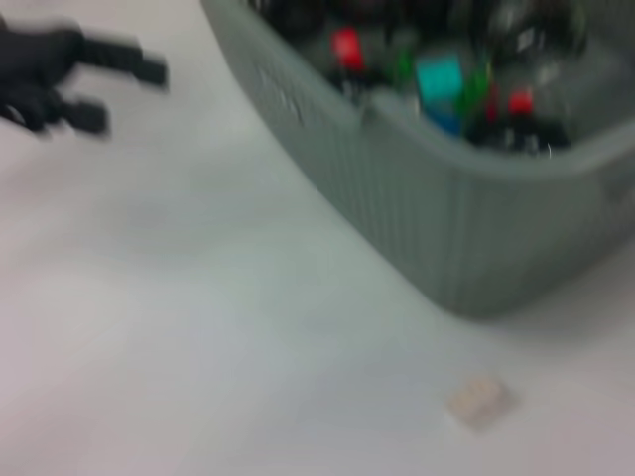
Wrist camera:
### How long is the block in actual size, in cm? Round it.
4

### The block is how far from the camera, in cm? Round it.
37

